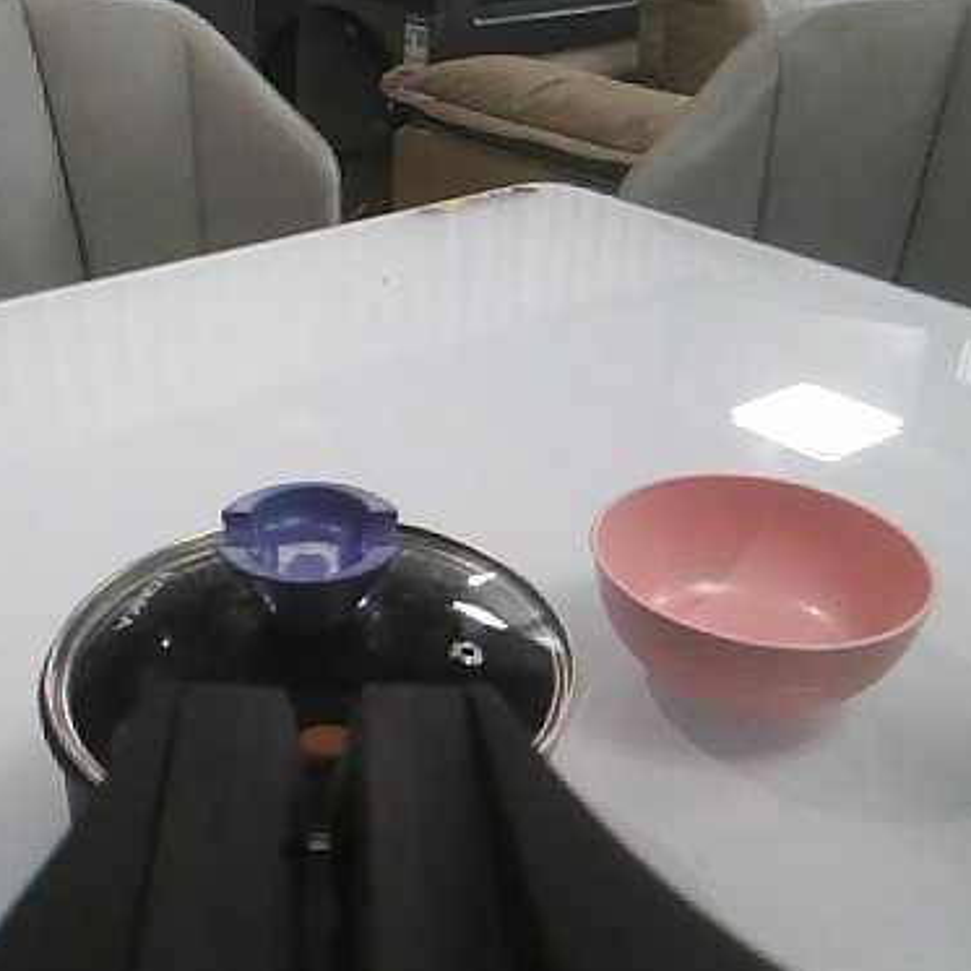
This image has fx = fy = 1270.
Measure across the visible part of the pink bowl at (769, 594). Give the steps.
True span ≈ 12.7 cm
Opposite edges: (593, 545), (914, 637)
Span in pixels = √((914 − 593)² + (637 − 545)²) = 334 px
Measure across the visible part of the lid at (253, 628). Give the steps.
True span ≈ 16.5 cm
Opposite edges: (56, 644), (547, 606)
Span in pixels = √((547 − 56)² + (644 − 606)²) = 492 px
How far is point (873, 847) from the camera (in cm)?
46.4
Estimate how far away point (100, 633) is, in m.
0.430
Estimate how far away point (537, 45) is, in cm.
215.1
